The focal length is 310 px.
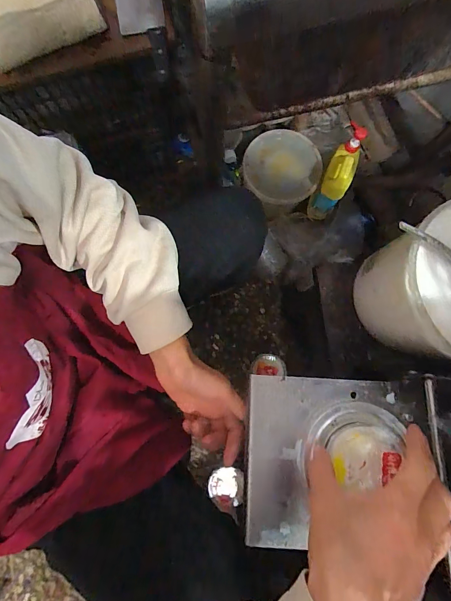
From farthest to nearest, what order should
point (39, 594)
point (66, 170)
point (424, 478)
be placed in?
point (39, 594) > point (66, 170) > point (424, 478)

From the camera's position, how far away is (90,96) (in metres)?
0.588

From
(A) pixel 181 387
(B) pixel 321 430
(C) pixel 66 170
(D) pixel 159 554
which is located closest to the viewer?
(C) pixel 66 170

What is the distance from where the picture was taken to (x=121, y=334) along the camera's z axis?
482 millimetres

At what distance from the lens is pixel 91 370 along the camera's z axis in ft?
1.415

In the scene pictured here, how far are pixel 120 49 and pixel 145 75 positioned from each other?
0.057 meters

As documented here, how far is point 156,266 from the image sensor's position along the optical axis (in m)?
0.390

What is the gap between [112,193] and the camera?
1.212 feet

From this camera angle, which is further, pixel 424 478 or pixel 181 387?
pixel 181 387

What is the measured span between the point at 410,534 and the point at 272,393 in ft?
0.539

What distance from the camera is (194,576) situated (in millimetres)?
465

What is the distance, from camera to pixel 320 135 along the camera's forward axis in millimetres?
844

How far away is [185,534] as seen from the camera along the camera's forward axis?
50.3 cm

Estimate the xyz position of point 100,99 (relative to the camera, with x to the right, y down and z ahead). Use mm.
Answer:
(-259, -419, 602)

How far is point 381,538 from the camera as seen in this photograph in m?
0.258

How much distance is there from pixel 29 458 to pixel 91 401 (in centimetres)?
9.3

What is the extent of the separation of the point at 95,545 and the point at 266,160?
0.862 m

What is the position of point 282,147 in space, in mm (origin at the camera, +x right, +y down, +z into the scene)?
(152, -415, 811)

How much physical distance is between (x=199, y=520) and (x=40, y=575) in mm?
665

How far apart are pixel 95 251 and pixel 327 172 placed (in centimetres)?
67.2

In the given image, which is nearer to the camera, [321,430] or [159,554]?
[321,430]

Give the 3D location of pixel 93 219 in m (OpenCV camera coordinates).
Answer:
(-0.162, -0.100, 0.368)

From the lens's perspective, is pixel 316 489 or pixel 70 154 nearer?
pixel 316 489
